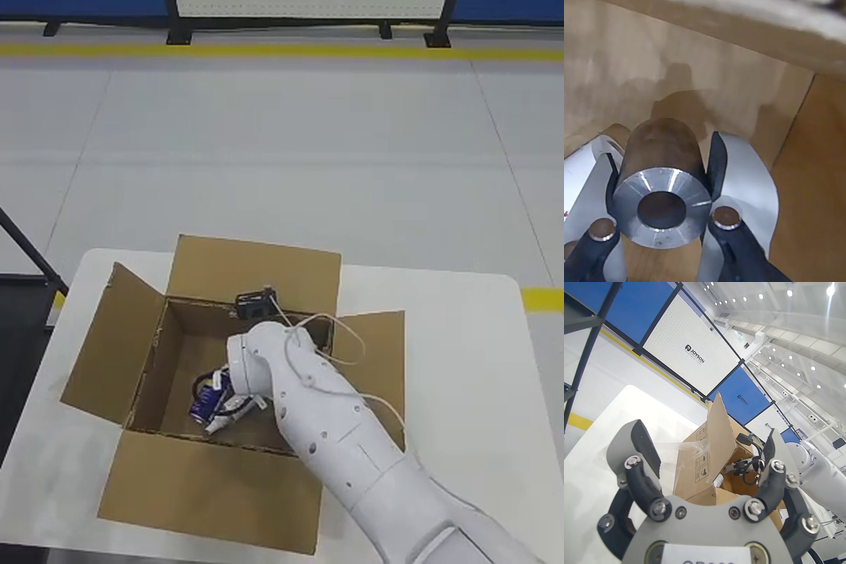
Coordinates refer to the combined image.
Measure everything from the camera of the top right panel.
Operator: I need the width of the short steel cylinder at pixel column 665, row 197. Use a full sentence.
Robot: The short steel cylinder at pixel column 665, row 197 has a width of 0.032 m.
Operator: The short steel cylinder at pixel column 665, row 197 — how long is it? Use a full sentence.
Robot: End to end, the short steel cylinder at pixel column 665, row 197 spans about 0.052 m.
